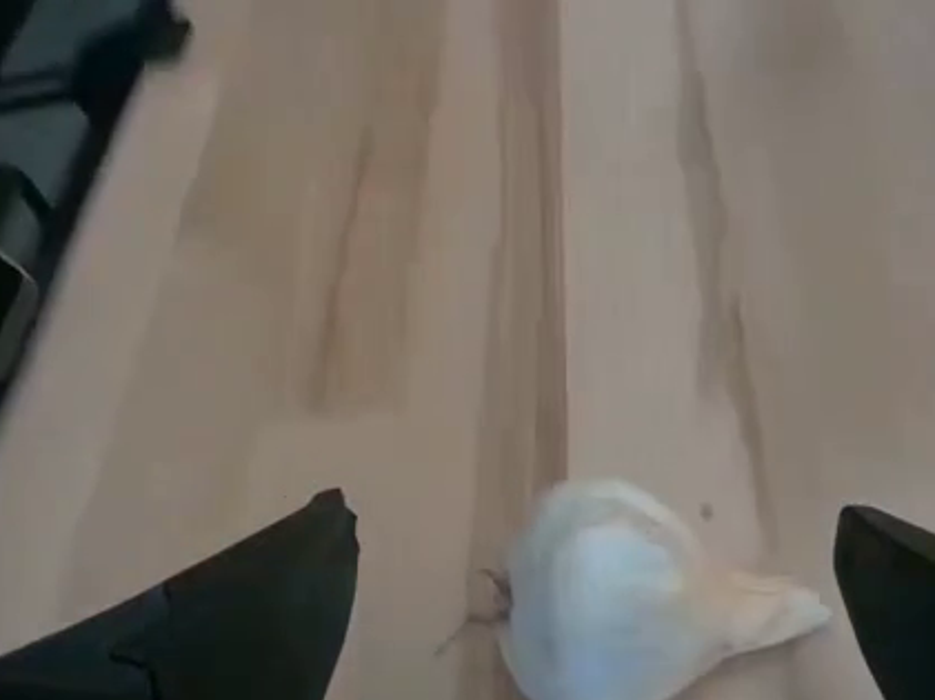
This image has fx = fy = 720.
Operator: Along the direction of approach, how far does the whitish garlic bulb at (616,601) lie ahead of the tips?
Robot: 1.5 centimetres
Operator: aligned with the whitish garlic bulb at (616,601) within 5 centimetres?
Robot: Yes
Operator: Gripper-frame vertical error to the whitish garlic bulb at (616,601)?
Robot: Down: 2.4 centimetres
